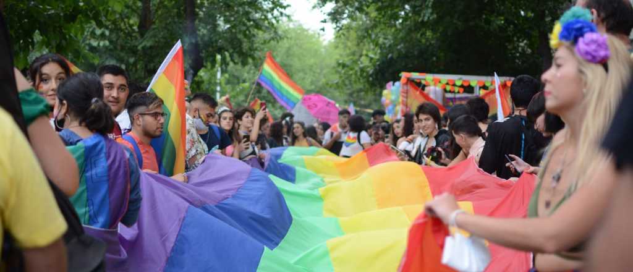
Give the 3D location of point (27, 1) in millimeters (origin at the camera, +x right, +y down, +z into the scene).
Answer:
(-3165, -1472, 8656)

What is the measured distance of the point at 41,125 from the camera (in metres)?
2.74

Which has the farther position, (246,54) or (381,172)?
(246,54)

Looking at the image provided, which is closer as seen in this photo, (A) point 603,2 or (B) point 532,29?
(A) point 603,2

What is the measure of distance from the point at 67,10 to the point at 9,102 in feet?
21.9

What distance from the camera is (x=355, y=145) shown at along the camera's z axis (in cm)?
1545

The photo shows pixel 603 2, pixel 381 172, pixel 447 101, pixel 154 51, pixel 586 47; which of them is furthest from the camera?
pixel 447 101

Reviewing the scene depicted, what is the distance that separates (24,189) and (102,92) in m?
2.19

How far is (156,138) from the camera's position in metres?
6.73

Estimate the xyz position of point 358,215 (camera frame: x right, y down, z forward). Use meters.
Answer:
(0.43, 0.82, 8.17)

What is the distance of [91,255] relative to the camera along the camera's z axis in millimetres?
2873

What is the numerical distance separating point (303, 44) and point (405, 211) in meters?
54.3

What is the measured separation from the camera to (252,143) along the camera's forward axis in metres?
11.7

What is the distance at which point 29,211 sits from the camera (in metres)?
2.16

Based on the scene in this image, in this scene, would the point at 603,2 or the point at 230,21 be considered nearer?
the point at 603,2

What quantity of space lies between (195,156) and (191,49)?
8.68m

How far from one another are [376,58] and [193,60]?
34.1 feet

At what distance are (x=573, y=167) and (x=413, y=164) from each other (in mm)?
6533

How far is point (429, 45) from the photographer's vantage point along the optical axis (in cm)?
2266

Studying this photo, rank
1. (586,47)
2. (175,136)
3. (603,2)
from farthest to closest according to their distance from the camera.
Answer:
(175,136) > (603,2) > (586,47)

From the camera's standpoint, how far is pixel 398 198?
30.1ft

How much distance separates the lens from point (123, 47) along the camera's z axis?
1786cm

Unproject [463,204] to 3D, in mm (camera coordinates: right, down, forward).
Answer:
(1244, 584, 6695)
